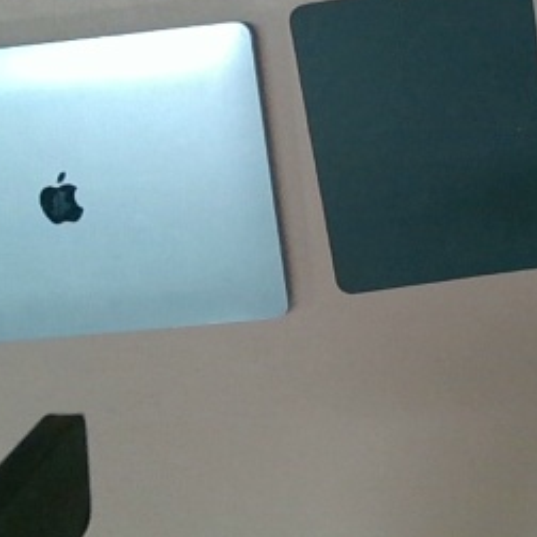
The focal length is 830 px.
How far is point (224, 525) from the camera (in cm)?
63.8
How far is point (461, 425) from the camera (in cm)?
61.6
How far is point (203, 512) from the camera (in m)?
0.636
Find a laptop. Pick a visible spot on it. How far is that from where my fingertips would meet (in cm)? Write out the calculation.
Where the fingertips would meet: pixel (329, 459), depth ≈ 16.4 cm
Laptop: pixel (50, 190), depth ≈ 58.3 cm
Ahead = object depth − fingertip depth = 58.3 − 16.4 = 41.9 cm
Right of the fingertips ≈ -22.5 cm
Down from the fingertips ≈ -3.2 cm
Distance = √(ahead² + right² + down²) = √(41.9² + (-22.5)² + (-3.2)²) = 47.7 cm
